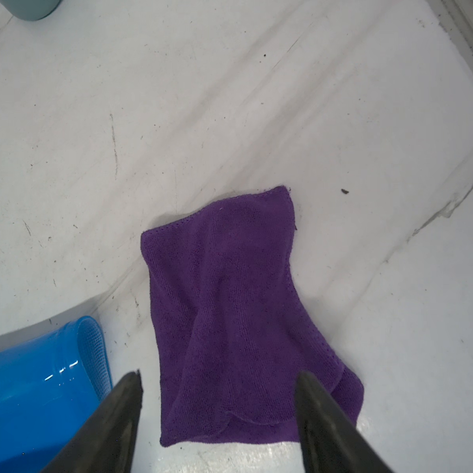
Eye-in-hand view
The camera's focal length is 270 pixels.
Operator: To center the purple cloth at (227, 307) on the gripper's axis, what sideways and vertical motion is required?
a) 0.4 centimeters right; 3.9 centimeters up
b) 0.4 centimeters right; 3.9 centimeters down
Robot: b) 0.4 centimeters right; 3.9 centimeters down
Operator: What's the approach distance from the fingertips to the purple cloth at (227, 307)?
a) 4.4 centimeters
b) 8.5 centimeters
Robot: b) 8.5 centimeters
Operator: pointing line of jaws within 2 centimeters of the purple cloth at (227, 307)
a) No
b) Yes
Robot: a) No
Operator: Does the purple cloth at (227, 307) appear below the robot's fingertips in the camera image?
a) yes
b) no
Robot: b) no
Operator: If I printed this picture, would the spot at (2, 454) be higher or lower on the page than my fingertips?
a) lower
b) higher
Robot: a) lower
